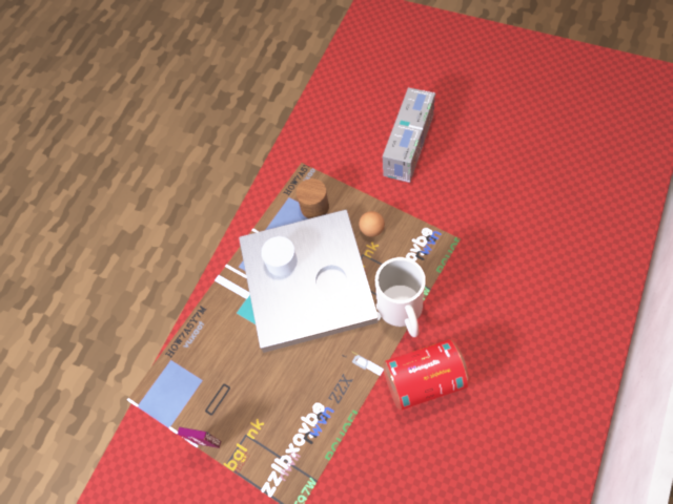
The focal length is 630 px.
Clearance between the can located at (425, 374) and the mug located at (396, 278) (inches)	0.8 in
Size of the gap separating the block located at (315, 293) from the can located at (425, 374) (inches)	2.9 in
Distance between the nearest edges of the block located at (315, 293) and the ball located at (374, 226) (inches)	0.5 in
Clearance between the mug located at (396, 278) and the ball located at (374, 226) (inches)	3.4 in
